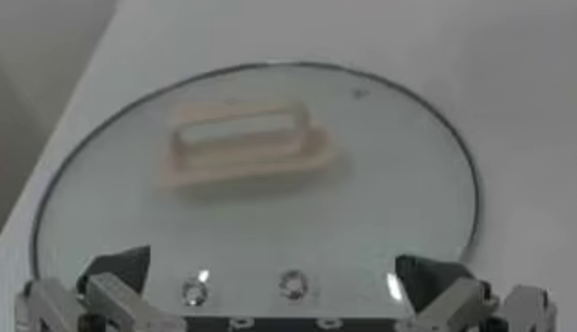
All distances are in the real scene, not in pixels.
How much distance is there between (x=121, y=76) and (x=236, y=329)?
398mm

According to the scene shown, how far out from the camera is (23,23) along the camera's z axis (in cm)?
71.0

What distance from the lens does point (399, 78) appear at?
1.571 feet

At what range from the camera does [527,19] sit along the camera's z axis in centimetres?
52.1

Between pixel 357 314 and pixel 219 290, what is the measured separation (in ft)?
0.245

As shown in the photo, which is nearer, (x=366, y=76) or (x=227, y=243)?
(x=227, y=243)

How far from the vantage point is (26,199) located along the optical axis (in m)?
0.413

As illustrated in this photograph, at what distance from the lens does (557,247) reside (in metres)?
0.347

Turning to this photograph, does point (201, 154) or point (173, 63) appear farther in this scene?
point (173, 63)

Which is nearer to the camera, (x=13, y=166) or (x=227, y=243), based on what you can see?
(x=227, y=243)

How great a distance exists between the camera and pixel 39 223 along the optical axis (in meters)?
0.391

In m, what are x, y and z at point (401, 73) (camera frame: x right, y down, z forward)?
(0.088, -0.073, 0.483)

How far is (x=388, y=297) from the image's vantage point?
1.068 feet

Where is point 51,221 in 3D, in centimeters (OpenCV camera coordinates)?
(-15.5, 3.6, 39.1)

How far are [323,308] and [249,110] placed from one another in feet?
0.382

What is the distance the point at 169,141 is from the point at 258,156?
5.5 centimetres

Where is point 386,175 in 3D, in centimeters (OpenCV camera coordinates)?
(6.1, 0.5, 39.4)

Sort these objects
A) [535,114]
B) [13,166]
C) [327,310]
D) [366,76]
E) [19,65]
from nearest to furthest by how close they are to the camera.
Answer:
[327,310] → [535,114] → [366,76] → [19,65] → [13,166]

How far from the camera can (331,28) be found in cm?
54.5

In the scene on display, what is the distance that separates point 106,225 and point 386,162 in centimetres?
18.4

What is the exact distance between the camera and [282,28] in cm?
55.4

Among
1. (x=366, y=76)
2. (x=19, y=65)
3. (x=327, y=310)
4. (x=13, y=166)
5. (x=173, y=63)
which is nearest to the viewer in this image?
(x=327, y=310)

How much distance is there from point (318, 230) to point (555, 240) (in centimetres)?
13.0
